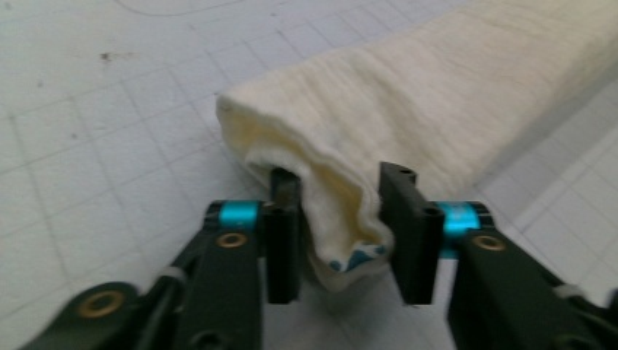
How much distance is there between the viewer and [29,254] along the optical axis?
0.312 ft

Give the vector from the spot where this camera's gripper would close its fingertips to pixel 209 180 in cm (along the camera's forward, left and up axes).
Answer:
(0.3, 4.6, 0.6)

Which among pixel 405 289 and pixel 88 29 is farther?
pixel 88 29

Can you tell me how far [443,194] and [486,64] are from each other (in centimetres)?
9.0

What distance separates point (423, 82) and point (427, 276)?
0.09 m

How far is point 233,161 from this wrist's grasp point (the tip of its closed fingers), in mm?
40

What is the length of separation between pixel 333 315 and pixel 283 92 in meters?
0.07

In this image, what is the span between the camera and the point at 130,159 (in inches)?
4.56

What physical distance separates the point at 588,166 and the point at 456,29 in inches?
3.67

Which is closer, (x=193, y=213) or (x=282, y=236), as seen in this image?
(x=282, y=236)

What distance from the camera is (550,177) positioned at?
140 millimetres

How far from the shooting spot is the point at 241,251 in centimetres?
6.6

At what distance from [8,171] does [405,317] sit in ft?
0.47

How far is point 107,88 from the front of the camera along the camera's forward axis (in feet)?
0.43

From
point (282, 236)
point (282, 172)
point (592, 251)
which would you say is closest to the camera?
point (282, 236)

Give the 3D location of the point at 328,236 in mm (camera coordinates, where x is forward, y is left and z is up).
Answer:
(86, -5, -17)

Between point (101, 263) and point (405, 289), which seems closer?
point (405, 289)

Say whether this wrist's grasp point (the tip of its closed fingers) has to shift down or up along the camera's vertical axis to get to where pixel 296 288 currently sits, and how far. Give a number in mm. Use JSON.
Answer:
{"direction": "down", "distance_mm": 19}

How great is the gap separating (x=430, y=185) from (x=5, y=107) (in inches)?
6.29

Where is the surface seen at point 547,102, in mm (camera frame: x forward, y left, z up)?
(151, -115, 35)

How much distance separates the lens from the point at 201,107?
0.13 m

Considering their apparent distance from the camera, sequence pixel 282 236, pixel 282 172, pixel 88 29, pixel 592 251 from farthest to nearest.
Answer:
1. pixel 88 29
2. pixel 592 251
3. pixel 282 172
4. pixel 282 236

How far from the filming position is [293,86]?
11.1 cm

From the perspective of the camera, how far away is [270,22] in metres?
0.17

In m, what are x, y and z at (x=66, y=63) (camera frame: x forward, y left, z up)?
(0.135, 0.105, 0.048)

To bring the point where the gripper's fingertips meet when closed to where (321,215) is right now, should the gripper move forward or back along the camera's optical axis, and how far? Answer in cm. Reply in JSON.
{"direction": "back", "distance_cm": 2.6}

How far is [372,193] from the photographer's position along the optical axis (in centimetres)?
8.9
